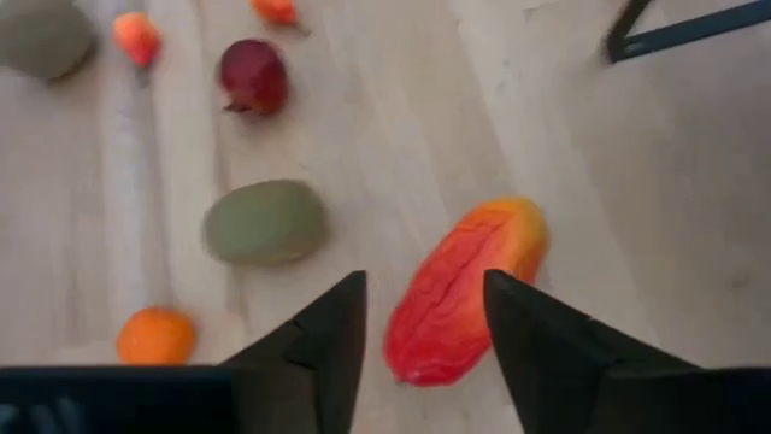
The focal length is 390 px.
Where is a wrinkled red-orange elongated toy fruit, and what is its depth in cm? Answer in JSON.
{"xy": [437, 335], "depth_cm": 17.9}
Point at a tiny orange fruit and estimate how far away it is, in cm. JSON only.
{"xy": [157, 338], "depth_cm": 22.3}
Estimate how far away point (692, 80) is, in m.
0.25
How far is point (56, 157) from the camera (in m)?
0.29
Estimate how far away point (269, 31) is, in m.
0.30
